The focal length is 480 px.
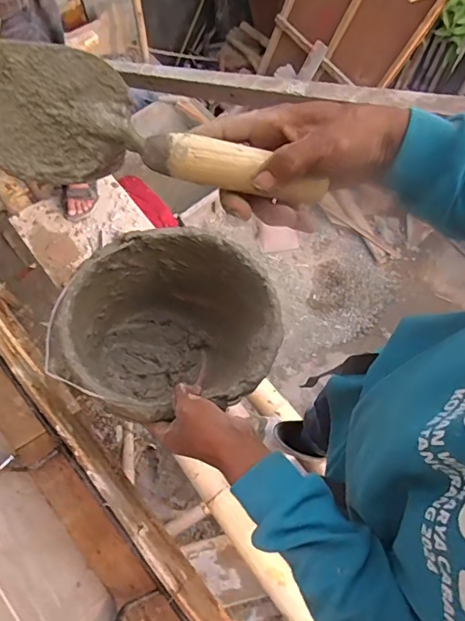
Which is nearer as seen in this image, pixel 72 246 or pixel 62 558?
pixel 62 558

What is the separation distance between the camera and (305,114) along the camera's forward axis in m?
0.336

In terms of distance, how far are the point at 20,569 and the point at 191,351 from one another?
0.341 metres

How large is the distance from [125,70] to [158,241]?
724 millimetres

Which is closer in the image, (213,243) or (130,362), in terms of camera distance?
(213,243)

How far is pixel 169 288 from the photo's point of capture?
25.94 inches

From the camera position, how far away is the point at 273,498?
1.360ft

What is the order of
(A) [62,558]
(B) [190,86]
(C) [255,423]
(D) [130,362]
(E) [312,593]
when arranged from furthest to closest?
(C) [255,423] → (B) [190,86] → (D) [130,362] → (A) [62,558] → (E) [312,593]

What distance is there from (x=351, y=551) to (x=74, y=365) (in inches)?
12.24

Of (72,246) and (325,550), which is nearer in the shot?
(325,550)

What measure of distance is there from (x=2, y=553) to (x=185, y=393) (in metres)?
0.213

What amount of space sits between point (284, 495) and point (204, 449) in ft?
0.268

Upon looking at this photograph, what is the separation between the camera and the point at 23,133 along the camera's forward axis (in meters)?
0.331

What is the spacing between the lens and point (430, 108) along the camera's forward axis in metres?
0.584

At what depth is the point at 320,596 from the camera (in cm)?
37.0

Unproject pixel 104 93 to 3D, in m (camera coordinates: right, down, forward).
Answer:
(-0.089, -0.152, 0.333)

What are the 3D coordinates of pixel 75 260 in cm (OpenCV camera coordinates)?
(-49.3, -15.8, 150.1)

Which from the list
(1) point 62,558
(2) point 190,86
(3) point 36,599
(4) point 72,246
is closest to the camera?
(3) point 36,599

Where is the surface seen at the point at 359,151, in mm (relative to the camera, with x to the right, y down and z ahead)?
(88, -110, 331)

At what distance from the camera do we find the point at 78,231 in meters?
1.546

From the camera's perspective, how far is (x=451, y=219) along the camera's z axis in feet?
1.263

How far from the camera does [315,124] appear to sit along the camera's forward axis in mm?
335

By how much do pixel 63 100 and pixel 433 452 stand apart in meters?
0.329
